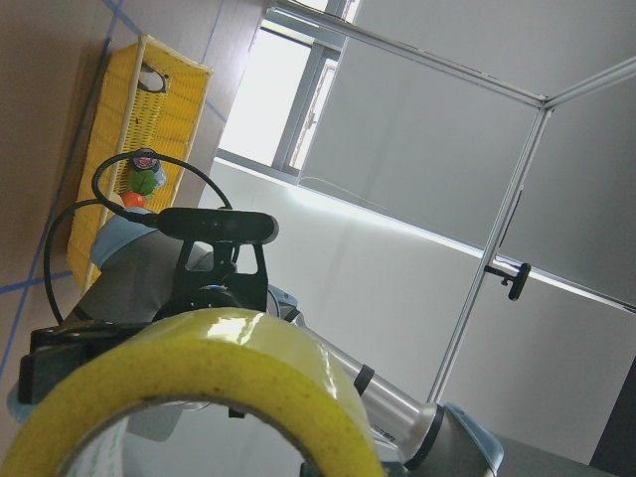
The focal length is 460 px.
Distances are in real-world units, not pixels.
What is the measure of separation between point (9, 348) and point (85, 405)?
64.3cm

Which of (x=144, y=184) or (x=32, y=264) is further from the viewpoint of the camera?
(x=144, y=184)

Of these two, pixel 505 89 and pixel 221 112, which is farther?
pixel 505 89

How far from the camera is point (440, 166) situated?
1724mm

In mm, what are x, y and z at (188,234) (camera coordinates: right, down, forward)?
(-96, -5, 341)

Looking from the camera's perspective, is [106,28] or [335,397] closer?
[335,397]

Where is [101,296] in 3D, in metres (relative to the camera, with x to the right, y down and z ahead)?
(-0.190, 0.049, 0.405)

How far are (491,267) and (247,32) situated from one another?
961 millimetres

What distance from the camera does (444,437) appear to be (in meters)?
0.50

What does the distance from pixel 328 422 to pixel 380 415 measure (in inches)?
16.60

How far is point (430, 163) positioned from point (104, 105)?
4.285 feet

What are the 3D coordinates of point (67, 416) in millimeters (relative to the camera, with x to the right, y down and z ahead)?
(-67, 47, 122)

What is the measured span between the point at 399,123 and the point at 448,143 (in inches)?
7.68

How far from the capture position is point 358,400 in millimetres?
152

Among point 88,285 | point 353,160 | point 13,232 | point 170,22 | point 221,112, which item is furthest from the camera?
point 353,160

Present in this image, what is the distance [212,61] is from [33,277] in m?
0.63

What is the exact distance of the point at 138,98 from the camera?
0.74 m

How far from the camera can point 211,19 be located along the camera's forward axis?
950 mm

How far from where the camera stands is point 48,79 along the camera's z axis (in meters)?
0.53

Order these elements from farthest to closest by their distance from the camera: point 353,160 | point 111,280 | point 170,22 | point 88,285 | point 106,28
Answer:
point 353,160 → point 170,22 → point 88,285 → point 106,28 → point 111,280

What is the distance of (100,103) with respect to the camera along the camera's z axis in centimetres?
64.2

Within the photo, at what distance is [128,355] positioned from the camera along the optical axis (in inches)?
5.23

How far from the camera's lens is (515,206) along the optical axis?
1388mm
